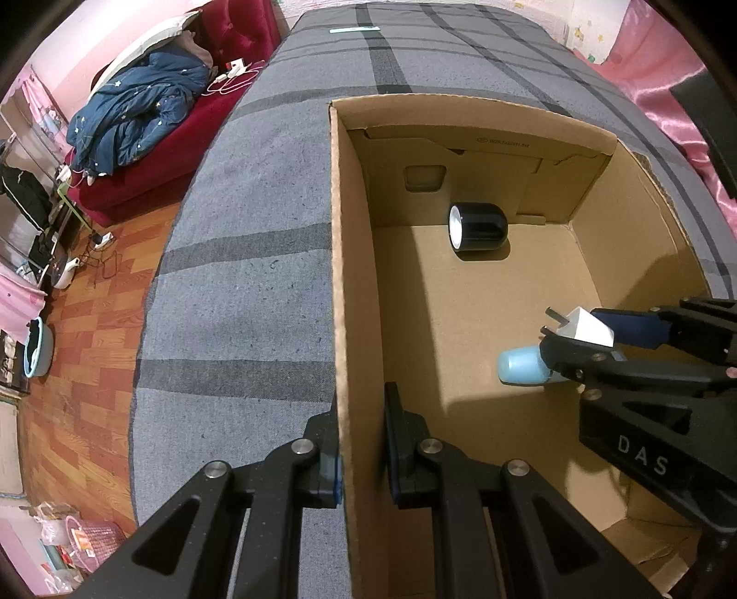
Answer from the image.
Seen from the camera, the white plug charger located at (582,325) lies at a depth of 117 mm.
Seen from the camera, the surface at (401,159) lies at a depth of 159 mm.
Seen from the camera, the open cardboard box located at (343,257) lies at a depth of 87 mm.
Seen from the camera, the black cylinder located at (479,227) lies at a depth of 179 mm.
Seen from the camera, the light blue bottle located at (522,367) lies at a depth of 149 mm.
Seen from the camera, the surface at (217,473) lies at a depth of 62 mm.
